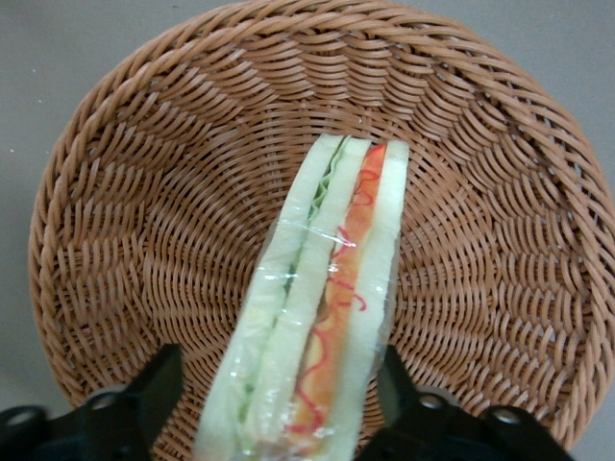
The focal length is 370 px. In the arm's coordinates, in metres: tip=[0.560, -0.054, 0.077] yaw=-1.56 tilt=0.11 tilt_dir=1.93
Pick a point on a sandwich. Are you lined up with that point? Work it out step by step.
Sandwich: pixel (317, 317)
Spot straight below the gripper: (282, 354)
Offset right in the image ≈ 0.017 m
Offset up in the image ≈ 0.029 m
Image right, in the arm's axes = (cos(yaw), sin(yaw)) = (cos(-1.56), sin(-1.56)) = (0.011, -1.000)
Image up, in the arm's axes = (-sin(yaw), cos(yaw)) = (1.000, 0.011)
Move = offset right × image right + offset up × image up = 0.017 × (0.011, -1.000) + 0.029 × (1.000, 0.011) = (0.029, -0.017) m
Target = tip + move = (0.560, -0.054) + (0.029, -0.017) = (0.589, -0.071) m
Length of the move = √(0.029² + (-0.017)²) = 0.034 m
Lined up (within 0.02 m)? 0.034 ≥ 0.02, so no
